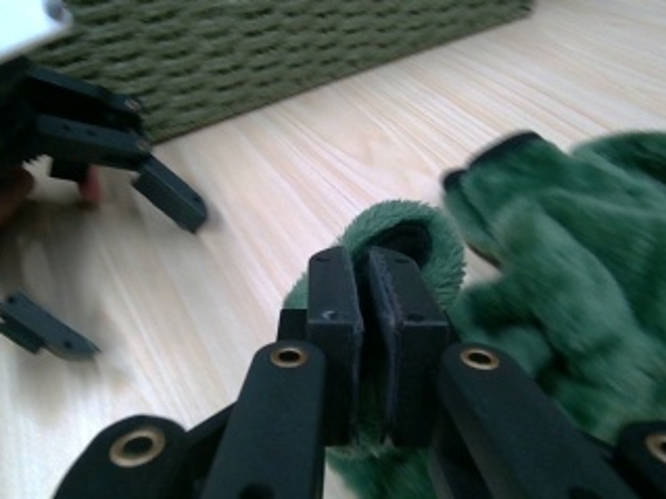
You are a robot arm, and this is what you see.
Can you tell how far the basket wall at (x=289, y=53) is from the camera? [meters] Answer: The depth is 0.298 meters.
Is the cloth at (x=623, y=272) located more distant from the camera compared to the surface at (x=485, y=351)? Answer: Yep
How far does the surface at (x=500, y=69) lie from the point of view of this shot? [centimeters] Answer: Looks like 32.9 centimeters.
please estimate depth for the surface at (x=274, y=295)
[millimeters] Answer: 212 millimeters, roughly.
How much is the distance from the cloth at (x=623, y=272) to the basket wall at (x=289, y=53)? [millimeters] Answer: Straight line: 234 millimeters.
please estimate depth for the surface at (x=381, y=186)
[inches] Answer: The depth is 10.0 inches.
